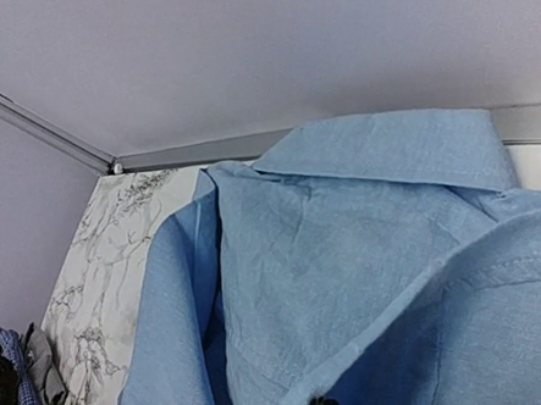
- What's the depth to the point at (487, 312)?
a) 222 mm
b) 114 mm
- b)
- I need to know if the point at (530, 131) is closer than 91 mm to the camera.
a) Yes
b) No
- b)
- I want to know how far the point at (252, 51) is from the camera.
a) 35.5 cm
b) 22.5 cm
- b)
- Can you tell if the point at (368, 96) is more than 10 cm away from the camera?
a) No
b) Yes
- b)
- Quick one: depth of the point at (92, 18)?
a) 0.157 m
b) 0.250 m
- b)
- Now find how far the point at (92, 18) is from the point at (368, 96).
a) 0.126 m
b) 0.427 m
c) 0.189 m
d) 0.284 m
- c)
